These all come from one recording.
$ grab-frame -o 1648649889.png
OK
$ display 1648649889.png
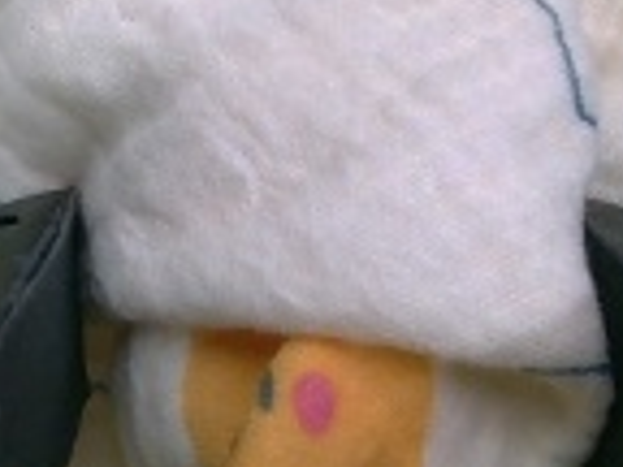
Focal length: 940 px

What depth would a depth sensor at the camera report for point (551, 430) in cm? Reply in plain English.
The camera is 8.7 cm from point (551, 430).
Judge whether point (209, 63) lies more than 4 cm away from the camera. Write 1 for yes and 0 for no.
1
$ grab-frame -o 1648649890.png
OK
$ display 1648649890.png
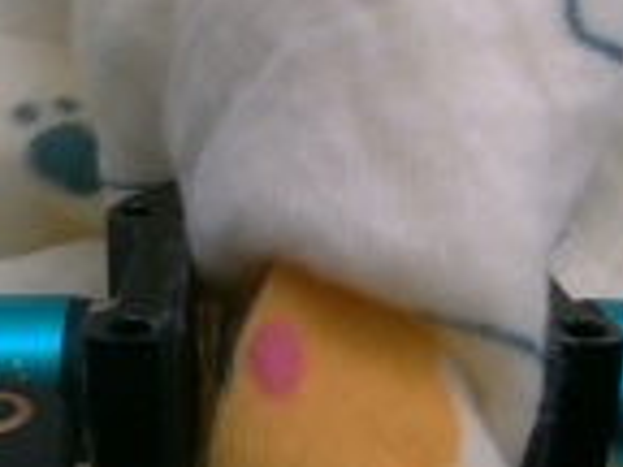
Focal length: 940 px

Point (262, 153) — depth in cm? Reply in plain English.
Its depth is about 7.7 cm.
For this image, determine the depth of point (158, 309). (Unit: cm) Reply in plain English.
7.6 cm.
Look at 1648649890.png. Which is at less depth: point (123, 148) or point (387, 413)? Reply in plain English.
Point (387, 413) sits closer.
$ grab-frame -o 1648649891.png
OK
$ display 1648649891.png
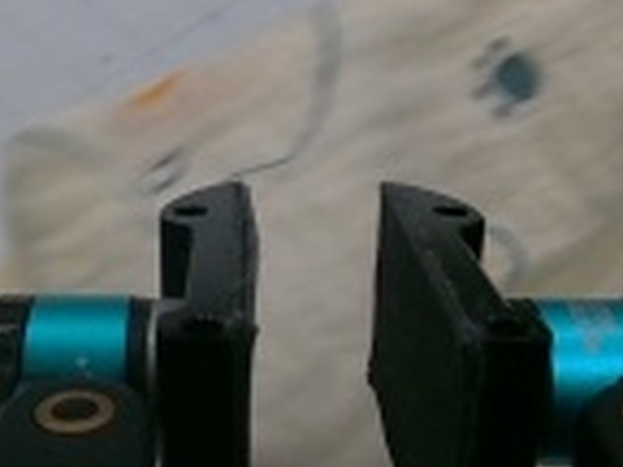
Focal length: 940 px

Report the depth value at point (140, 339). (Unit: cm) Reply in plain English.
Somewhere near 8.0 cm.
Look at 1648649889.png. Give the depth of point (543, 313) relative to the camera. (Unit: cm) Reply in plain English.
It's roughly 8.2 cm from the lens.
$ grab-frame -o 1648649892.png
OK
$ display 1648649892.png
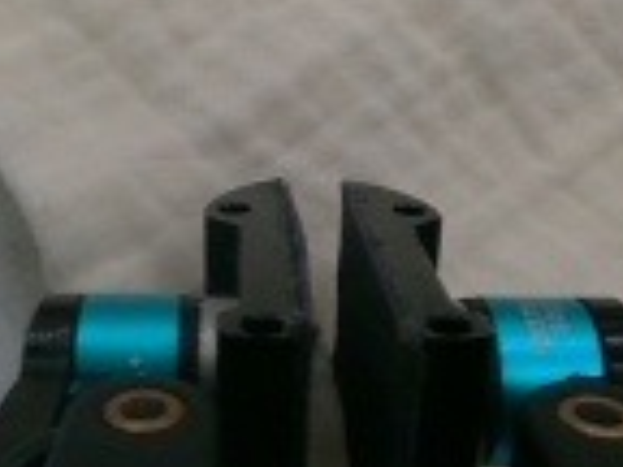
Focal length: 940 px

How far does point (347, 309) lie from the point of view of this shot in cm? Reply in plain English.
Roughly 9.4 cm.
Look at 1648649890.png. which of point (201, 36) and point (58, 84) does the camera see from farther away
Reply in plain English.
It's point (58, 84).
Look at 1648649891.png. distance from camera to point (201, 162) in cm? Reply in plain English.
It's 21.0 cm away.
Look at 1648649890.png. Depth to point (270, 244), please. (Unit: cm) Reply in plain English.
Point (270, 244) sits about 7.6 cm away.
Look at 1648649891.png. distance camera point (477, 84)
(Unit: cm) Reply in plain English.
Roughly 23.7 cm.
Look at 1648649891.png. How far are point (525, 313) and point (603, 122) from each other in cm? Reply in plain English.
About 16.8 cm apart.
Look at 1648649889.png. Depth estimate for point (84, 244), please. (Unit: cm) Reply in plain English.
Point (84, 244) sits about 9.2 cm away.
